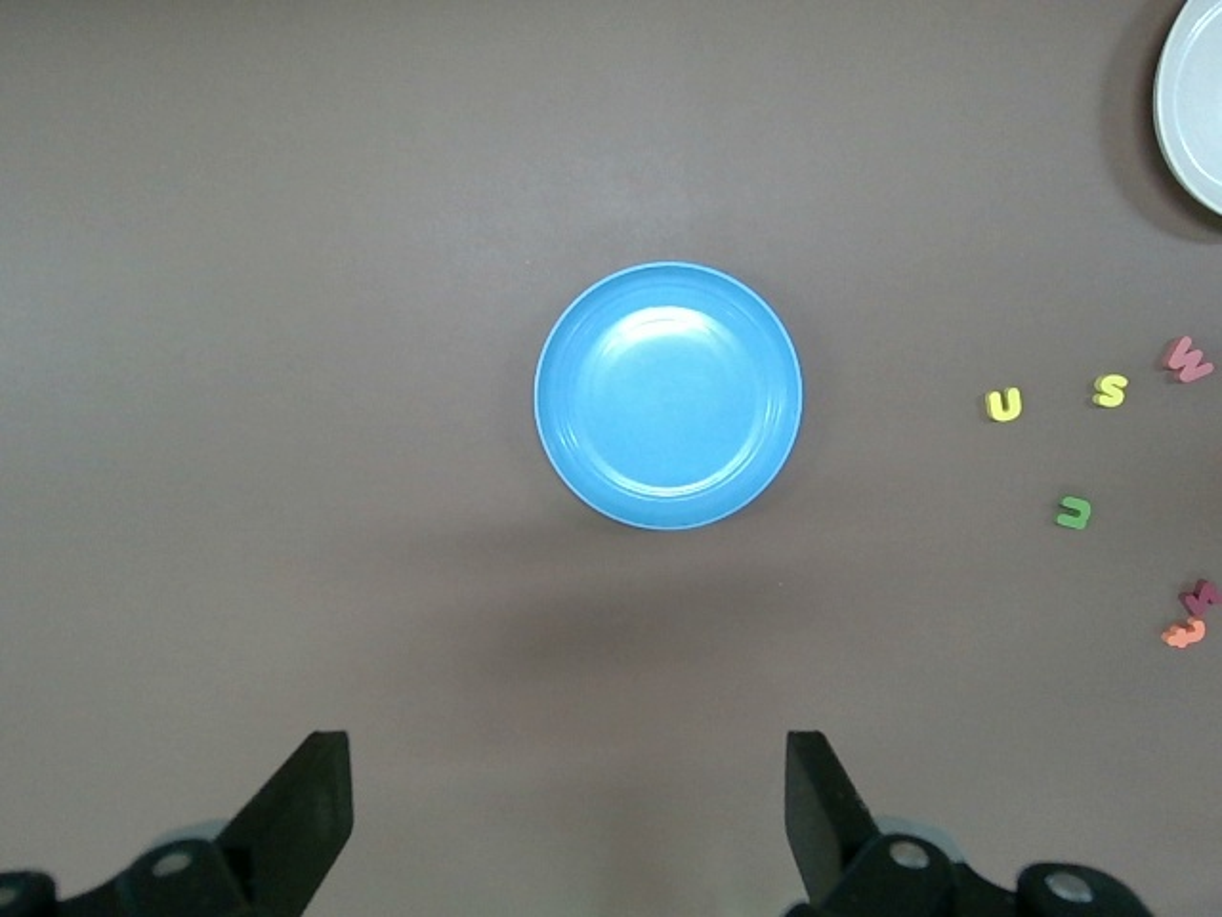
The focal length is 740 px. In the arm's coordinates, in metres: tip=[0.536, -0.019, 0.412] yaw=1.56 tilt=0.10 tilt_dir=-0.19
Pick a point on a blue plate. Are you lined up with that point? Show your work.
Blue plate: pixel (669, 396)
Spot straight below the gripper: (613, 446)
Offset right in the image: about 0.044 m
Offset up in the image: about 0.037 m
Image right, in the arm's axes = (cos(yaw), sin(yaw)) = (cos(1.56), sin(1.56)) = (0.011, 1.000)
Image up, in the arm's axes = (-sin(yaw), cos(yaw)) = (-1.000, 0.011)
Move = offset right * image right + offset up * image up = 0.044 * (0.011, 1.000) + 0.037 * (-1.000, 0.011) = (-0.037, 0.044) m
Goal = tip + move = (0.536, -0.019) + (-0.037, 0.044) = (0.499, 0.025) m
Length of the move = sqrt((-0.037)^2 + 0.044^2) = 0.057 m
Lined up (within 0.02 m)? 0.057 >= 0.02, so no
